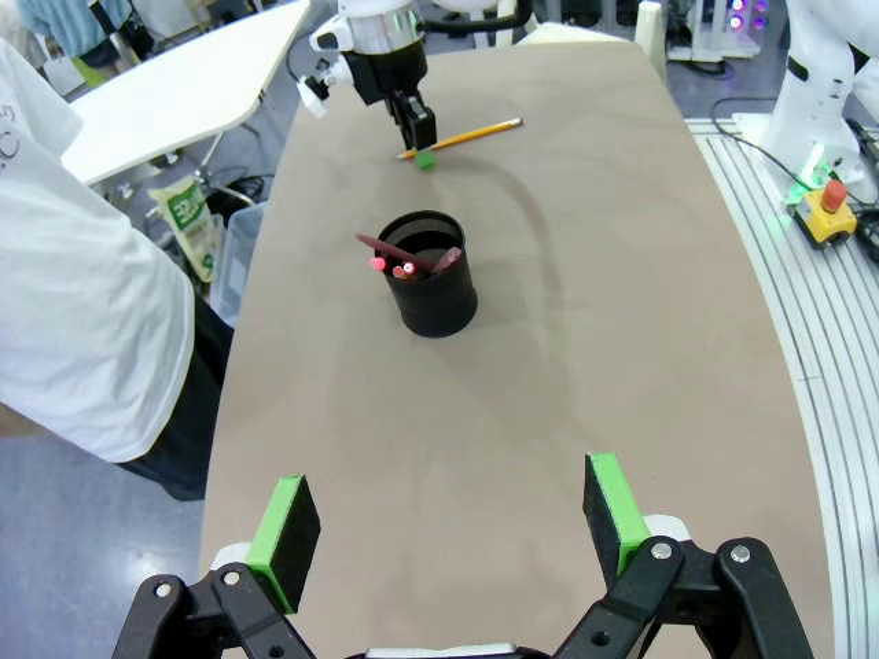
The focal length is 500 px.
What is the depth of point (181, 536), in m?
1.441
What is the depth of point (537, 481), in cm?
41.9
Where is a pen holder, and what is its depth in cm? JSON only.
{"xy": [437, 302], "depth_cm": 45.6}
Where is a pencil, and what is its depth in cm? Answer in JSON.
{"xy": [517, 122], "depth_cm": 64.6}
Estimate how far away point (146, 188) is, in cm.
252.1
